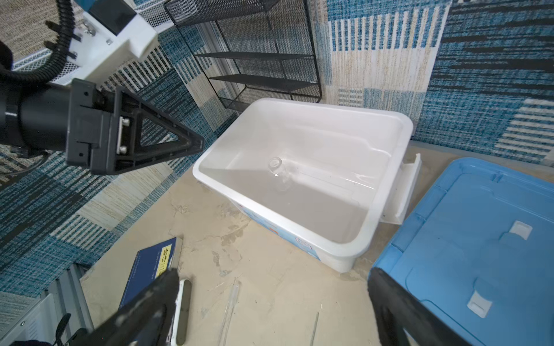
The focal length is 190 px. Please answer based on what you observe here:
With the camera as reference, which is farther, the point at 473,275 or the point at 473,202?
the point at 473,202

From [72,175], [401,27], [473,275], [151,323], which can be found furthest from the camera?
[72,175]

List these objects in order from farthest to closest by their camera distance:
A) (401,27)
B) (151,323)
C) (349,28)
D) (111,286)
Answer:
(111,286), (349,28), (401,27), (151,323)

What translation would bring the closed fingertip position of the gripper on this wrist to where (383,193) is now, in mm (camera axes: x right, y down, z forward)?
(131, -25, 137)

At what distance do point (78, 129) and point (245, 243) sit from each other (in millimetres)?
353

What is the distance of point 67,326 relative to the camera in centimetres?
44.7

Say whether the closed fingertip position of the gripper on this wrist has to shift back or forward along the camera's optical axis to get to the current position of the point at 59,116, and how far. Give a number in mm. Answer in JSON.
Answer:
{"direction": "forward", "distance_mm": 67}

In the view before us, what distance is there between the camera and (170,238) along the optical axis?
1.685 ft

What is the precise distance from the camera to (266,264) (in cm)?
39.8

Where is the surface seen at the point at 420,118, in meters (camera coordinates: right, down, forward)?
(0.343, -0.115, 0.456)

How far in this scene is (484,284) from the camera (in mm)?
281

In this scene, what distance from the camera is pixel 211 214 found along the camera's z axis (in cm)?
52.3

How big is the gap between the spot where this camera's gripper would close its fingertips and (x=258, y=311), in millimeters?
319

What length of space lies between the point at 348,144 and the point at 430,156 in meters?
0.207

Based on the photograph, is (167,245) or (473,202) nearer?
(473,202)

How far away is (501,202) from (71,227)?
38.72 inches

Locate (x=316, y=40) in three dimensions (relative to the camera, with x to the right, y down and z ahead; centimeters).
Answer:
(10.6, -30.1, 48.2)

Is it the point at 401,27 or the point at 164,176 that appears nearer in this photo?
the point at 401,27

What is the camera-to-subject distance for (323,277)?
0.352 metres

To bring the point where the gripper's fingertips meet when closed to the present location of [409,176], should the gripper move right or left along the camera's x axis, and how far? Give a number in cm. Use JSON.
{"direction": "right", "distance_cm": 17.0}

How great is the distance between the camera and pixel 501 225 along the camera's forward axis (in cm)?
31.6

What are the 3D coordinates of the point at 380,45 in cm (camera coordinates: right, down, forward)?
(22.5, -24.6, 41.0)

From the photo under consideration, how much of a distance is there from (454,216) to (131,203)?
84.1 cm

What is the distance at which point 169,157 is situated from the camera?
188 mm

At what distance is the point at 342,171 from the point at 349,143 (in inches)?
3.36

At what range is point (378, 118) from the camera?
31.9 centimetres

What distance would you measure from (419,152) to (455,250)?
0.710 feet
